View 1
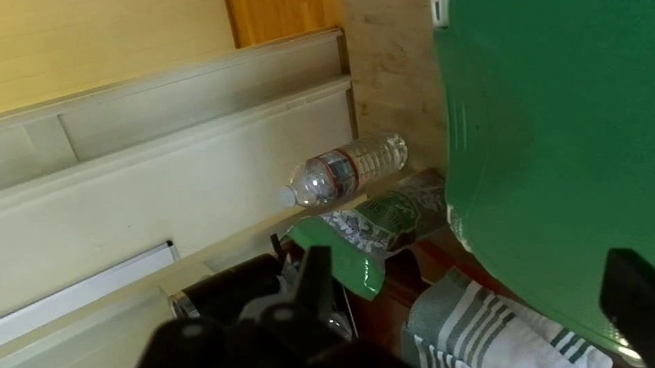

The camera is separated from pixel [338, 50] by 8 ft.
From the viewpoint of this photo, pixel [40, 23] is 8 ft away.
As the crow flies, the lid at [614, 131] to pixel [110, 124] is 6 ft.
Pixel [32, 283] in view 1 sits 6 ft from the camera.
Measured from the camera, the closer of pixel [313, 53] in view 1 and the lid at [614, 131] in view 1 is the lid at [614, 131] in view 1.
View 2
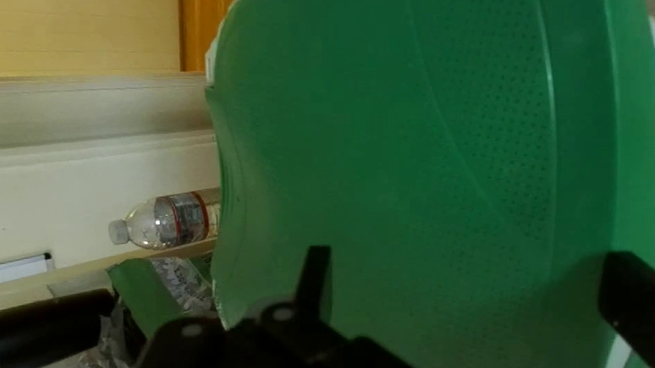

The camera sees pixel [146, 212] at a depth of 2 ft.
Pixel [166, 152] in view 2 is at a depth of 7 ft.
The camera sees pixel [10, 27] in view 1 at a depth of 8 ft.
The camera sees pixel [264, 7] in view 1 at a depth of 9 ft.
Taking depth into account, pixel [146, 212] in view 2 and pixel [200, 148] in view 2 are 5 ft apart.
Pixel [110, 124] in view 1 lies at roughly 6 ft from the camera.
